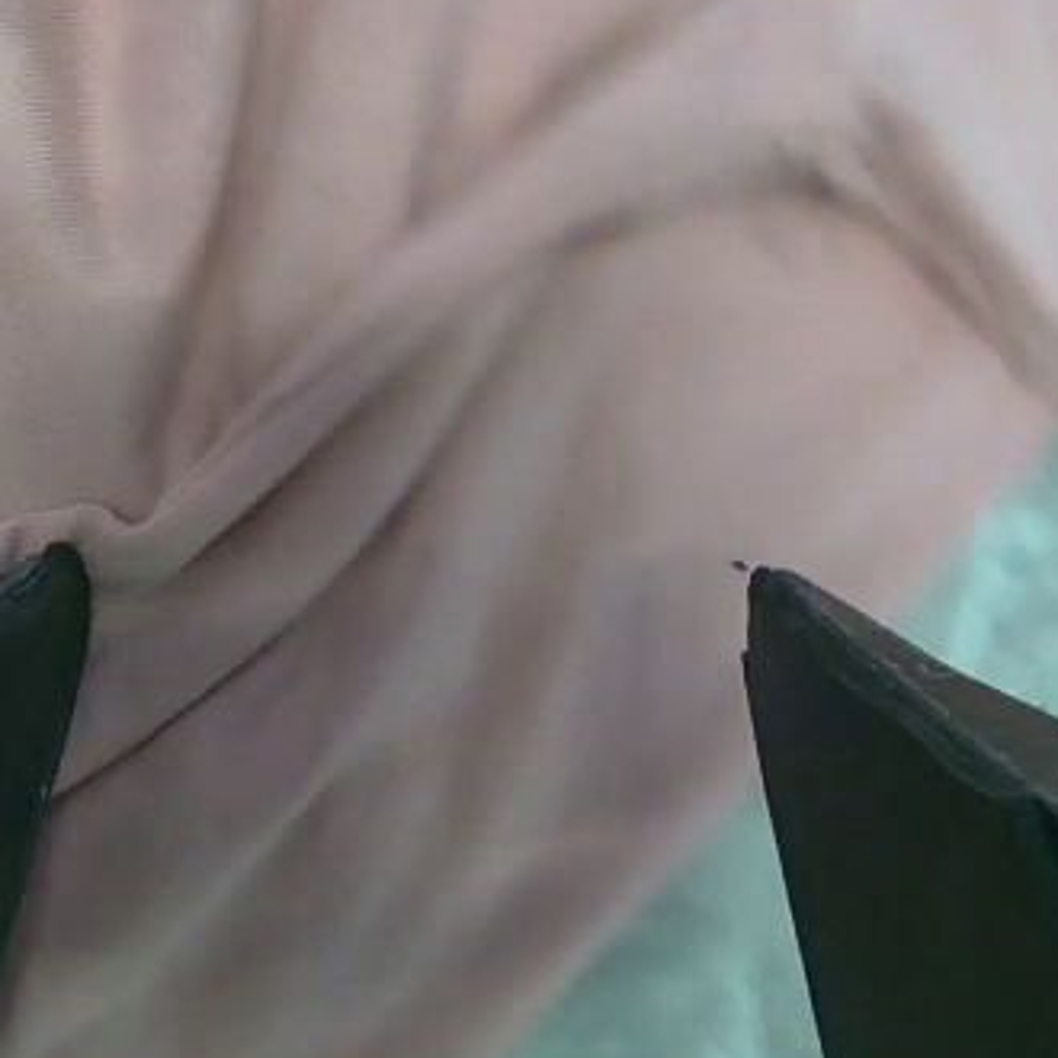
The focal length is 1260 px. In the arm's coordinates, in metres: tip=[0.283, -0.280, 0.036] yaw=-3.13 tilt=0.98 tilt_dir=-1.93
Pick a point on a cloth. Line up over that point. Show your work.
Cloth: at (399, 145)
Where the gripper would land: (351, 576)
Offset right in the image ≈ 0.004 m
Offset up in the image ≈ 0.056 m
Image right, in the arm's axes = (cos(yaw), sin(yaw)) = (cos(-3.13), sin(-3.13)) = (-1.000, -0.012)
Image up, in the arm's axes = (-sin(yaw), cos(yaw)) = (0.012, -1.000)
Move = offset right · image right + offset up · image up = 0.004 · (-1.000, -0.012) + 0.056 · (0.012, -1.000) = (-0.003, -0.056) m
Goal = tip + move = (0.283, -0.280) + (-0.003, -0.056) = (0.280, -0.336) m
Length of the move = √((-0.003)² + (-0.056)²) = 0.056 m
Lined up to begin with (within 0.02 m)? 0.056 ≥ 0.02, so no
